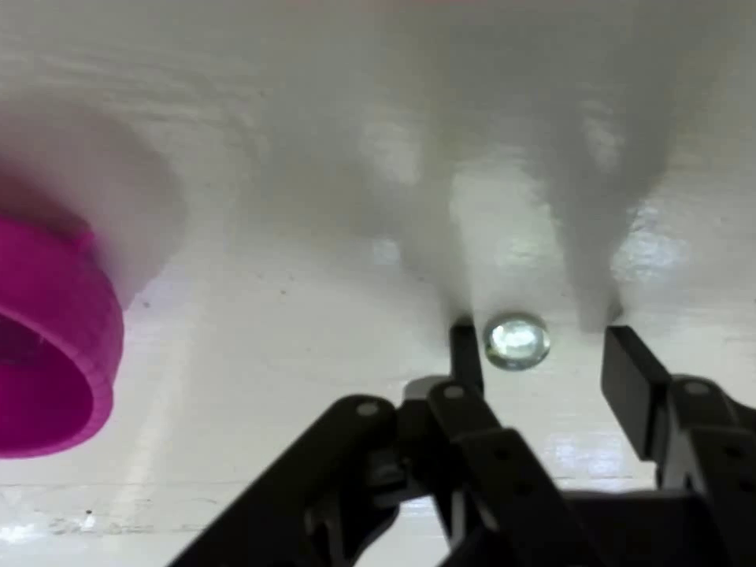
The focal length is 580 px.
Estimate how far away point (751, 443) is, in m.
0.10
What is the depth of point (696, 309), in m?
0.17
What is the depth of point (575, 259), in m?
0.15
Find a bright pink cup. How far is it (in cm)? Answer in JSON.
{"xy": [25, 304], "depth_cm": 11.1}
